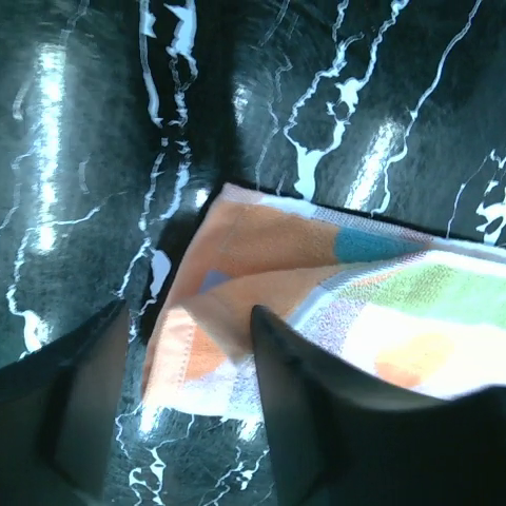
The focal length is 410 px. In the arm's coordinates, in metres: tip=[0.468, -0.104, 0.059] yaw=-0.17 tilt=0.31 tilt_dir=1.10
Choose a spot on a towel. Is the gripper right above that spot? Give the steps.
Towel: pixel (421, 310)
Where the gripper would land: (181, 247)
Offset right in the image ≈ 0.119 m
Offset up in the image ≈ -0.033 m
Image right, in the arm's axes = (cos(yaw), sin(yaw)) = (cos(-0.17), sin(-0.17)) = (0.986, -0.169)
Image up, in the arm's axes = (-sin(yaw), cos(yaw)) = (0.169, 0.986)
Move = offset right * image right + offset up * image up = 0.119 * (0.986, -0.169) + (-0.033) * (0.169, 0.986) = (0.112, -0.053) m
Target = tip + move = (0.468, -0.104) + (0.112, -0.053) = (0.580, -0.157) m
Length of the move = sqrt(0.112^2 + (-0.053)^2) = 0.124 m
Lined up (within 0.02 m)? 0.124 >= 0.02, so no
